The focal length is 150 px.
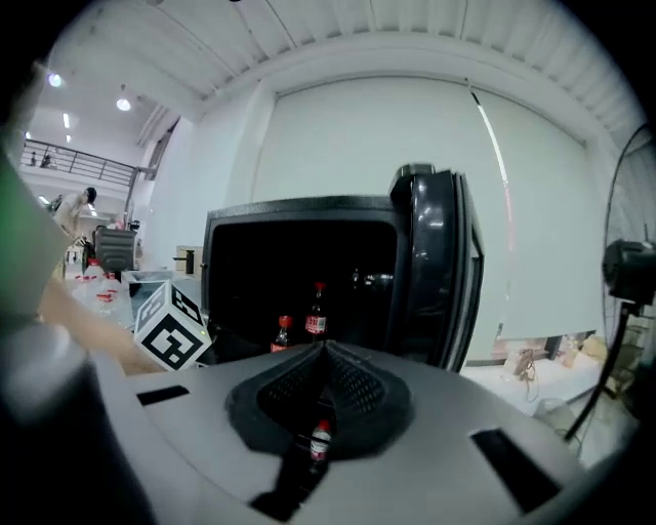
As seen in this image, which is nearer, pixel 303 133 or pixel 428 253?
pixel 428 253

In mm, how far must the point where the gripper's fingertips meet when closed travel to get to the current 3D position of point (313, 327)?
280

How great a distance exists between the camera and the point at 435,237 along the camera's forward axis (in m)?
0.11

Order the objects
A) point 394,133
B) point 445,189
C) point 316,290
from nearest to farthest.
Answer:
point 445,189, point 316,290, point 394,133

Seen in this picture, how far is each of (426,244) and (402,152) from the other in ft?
2.95

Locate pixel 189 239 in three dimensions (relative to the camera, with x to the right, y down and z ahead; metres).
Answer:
(-1.112, -0.190, 0.974)

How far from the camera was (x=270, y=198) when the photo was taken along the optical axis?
94.9 cm

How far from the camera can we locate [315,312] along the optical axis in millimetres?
374

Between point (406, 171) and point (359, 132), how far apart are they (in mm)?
964

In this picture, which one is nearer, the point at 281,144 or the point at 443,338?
the point at 443,338

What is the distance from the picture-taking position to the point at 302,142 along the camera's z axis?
2.860ft

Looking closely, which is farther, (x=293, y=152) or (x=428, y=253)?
(x=293, y=152)

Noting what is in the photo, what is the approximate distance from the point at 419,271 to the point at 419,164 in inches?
3.76

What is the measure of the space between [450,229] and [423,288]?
5.5cm

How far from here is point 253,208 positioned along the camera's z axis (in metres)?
0.22

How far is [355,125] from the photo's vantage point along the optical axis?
30.27 inches

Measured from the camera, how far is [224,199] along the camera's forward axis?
84.0cm

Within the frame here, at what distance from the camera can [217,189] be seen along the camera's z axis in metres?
0.87

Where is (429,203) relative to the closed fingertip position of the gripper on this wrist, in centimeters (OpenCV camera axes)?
(9.3, -10.4, 0.8)

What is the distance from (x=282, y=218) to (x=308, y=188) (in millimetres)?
771

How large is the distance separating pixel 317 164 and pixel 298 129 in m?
0.37

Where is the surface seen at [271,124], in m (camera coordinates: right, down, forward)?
(-0.468, -1.120, 0.956)

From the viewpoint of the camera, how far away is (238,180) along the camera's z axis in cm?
89.3

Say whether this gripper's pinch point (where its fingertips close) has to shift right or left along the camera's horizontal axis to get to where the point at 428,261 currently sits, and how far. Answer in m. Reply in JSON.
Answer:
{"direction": "right", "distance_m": 0.090}

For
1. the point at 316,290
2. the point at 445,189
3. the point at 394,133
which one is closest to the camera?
the point at 445,189

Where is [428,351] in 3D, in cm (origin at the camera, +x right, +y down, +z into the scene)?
(8.9, 7.8, 11.3)

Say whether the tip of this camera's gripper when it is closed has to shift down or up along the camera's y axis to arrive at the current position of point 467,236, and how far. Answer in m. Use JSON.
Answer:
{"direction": "up", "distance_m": 0.076}
